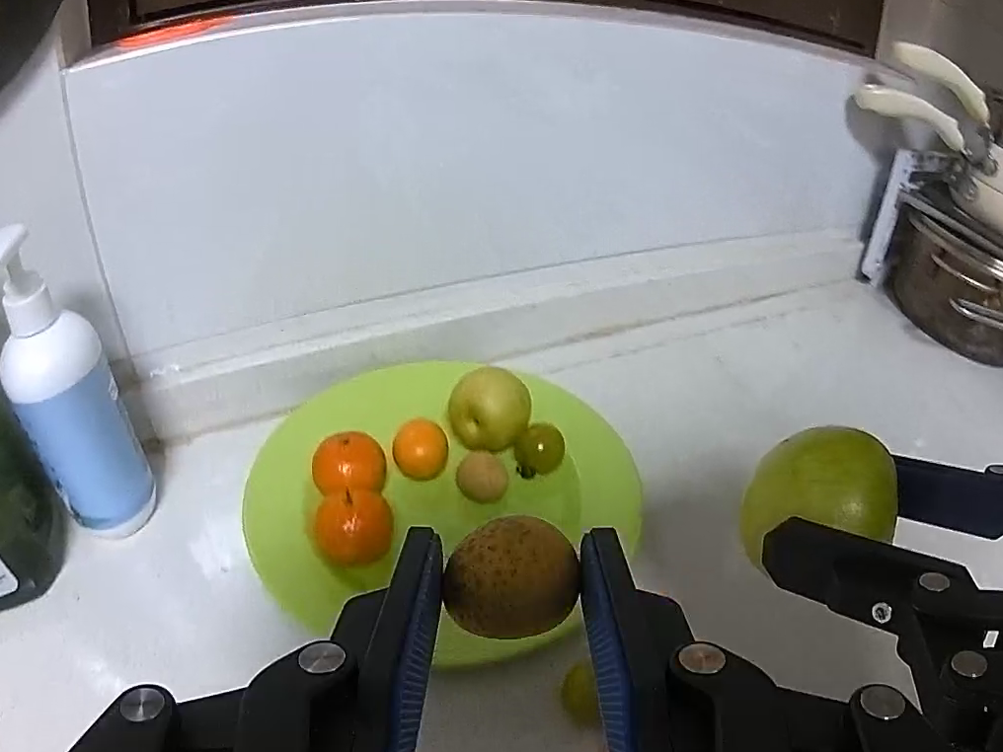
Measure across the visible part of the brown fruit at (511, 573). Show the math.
Physical size ~ 2.5 cm
Edges: (511, 516), (511, 638)
Apparent size = 638 - 516 = 122 px
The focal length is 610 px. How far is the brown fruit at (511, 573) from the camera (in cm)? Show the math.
Distance = focal length * physical size / apparent size = 610 * 2.5 / 122 = 12.5 cm
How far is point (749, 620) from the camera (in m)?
0.286
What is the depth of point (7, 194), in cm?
23.9
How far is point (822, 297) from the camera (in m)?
0.580
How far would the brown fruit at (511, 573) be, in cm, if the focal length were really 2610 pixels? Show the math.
Distance = focal length * physical size / apparent size = 2610 * 2.5 / 122 = 53.5 cm
